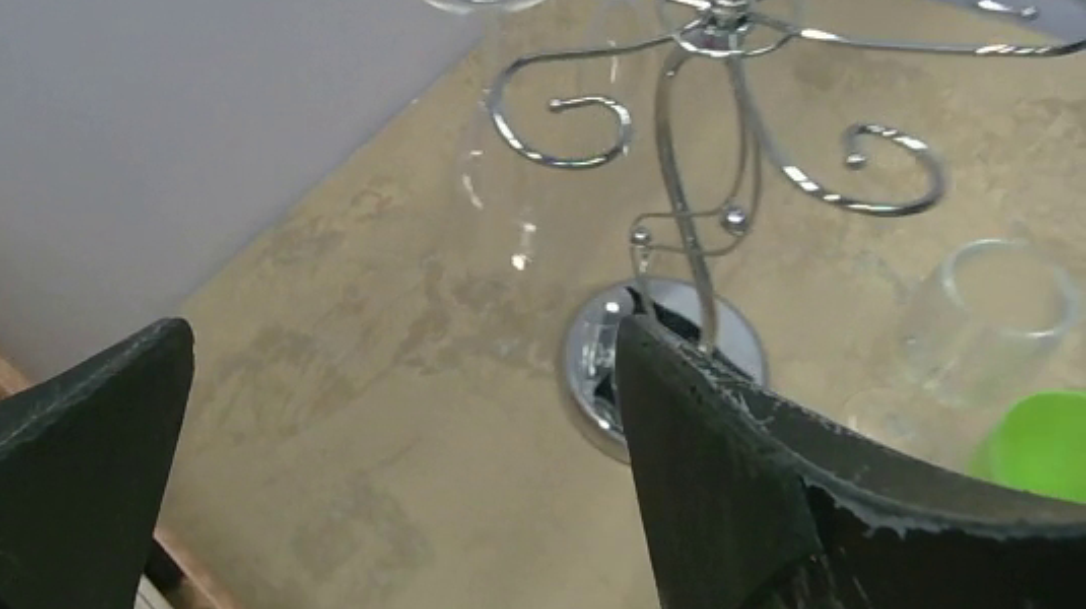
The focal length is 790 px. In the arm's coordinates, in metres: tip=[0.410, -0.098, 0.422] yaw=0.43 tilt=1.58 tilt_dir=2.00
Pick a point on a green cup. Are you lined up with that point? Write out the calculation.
Green cup: at (1034, 451)
Going straight down, the gripper lands: below the picture
Gap right in the picture: about 0.265 m
Gap up in the picture: about 0.092 m
Picture right, in the arm's axes = (cos(yaw), sin(yaw)) = (cos(0.43), sin(0.43)) = (0.909, 0.417)
Picture up, in the arm's axes = (-sin(yaw), cos(yaw)) = (-0.417, 0.909)
Move = gap right * picture right + gap up * picture up = 0.265 * (0.909, 0.417) + 0.092 * (-0.417, 0.909) = (0.203, 0.194) m
Goal = tip + move = (0.410, -0.098) + (0.203, 0.194) = (0.613, 0.096) m
Distance to move = sqrt(0.203^2 + 0.194^2) = 0.281 m
Lined up (within 0.02 m)? 0.281 >= 0.02, so no
